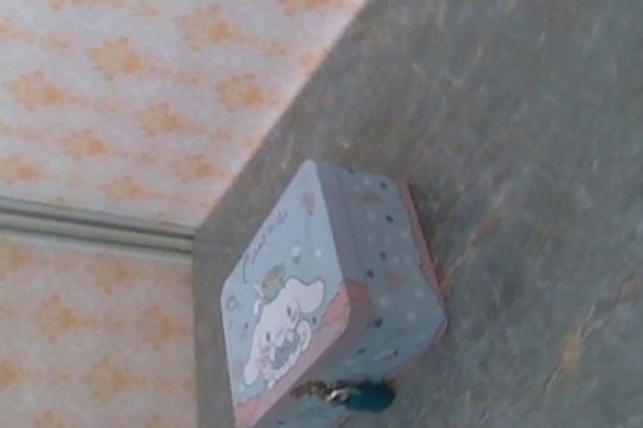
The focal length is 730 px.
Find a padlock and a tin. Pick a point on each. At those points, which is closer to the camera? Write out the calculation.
Padlock: at (369, 399), depth ~ 49.0 cm
Tin: at (331, 294), depth ~ 43.5 cm
Compare the depths: 43.5 < 49.0
Closer: tin
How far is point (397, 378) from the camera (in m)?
0.495
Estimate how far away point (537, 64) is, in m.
0.412
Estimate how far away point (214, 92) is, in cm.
73.2
